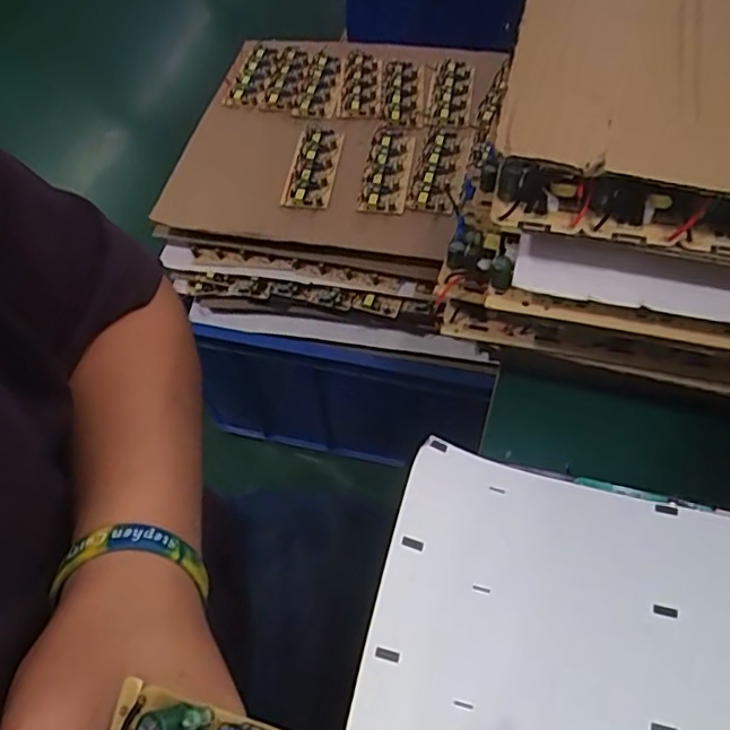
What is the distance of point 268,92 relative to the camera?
3.118ft

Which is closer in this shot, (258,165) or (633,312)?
(633,312)

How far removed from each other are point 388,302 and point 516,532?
1.975 feet

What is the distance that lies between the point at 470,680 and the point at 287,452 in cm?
99.8

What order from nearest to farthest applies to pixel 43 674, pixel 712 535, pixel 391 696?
1. pixel 43 674
2. pixel 391 696
3. pixel 712 535

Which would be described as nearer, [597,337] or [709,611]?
[709,611]

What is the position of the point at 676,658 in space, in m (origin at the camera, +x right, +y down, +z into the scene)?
(0.103, 0.097, 0.217)

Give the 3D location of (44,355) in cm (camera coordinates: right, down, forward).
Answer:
(-13.6, -0.4, 27.8)

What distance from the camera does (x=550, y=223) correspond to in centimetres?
24.7

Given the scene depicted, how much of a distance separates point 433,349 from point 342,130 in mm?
336

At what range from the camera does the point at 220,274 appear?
0.853 meters

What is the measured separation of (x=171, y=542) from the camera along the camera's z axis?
0.232m

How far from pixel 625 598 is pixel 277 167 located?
0.854 meters

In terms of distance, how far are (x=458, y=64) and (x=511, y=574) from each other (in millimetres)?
892

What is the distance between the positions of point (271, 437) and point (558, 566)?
0.952 meters

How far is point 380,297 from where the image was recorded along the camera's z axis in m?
0.825

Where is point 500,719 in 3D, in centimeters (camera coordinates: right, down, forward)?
(4.3, 11.3, 20.8)

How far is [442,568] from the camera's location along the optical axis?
0.744 ft

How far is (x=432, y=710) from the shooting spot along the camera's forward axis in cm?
20.8

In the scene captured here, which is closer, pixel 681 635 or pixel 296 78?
pixel 681 635

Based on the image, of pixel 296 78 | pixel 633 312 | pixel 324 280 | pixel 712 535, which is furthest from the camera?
pixel 296 78

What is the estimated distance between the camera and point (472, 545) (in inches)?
9.13

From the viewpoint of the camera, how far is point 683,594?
0.739 ft
